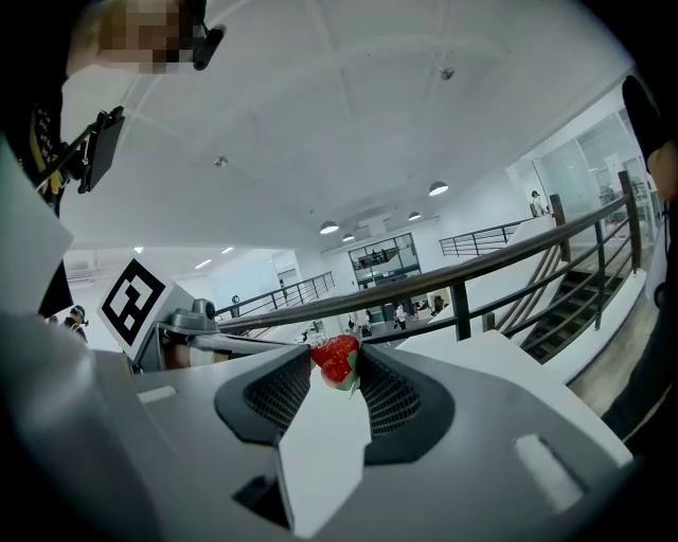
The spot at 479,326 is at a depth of 1.88 m.
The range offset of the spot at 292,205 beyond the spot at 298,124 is 2.41 m.
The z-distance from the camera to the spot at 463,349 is 0.42 m.
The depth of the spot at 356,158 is 3.40 m.
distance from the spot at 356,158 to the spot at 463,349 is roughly 4.17 m
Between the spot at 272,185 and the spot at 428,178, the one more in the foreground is the spot at 272,185.
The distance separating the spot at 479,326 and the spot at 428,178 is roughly 5.01 m.
